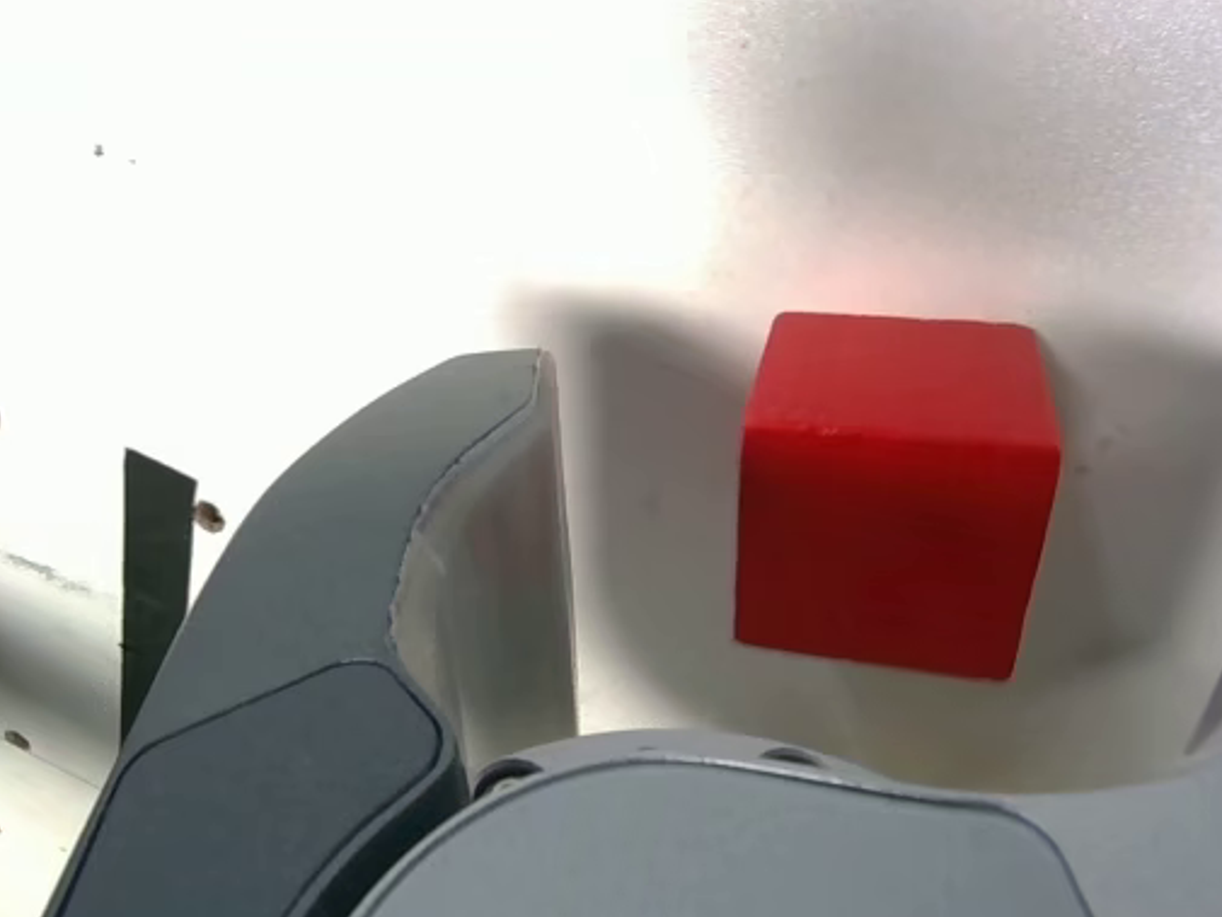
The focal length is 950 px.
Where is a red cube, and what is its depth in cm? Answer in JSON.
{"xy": [896, 489], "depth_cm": 12.3}
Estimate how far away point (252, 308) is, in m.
0.193
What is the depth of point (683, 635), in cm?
20.1
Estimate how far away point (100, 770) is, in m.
0.306
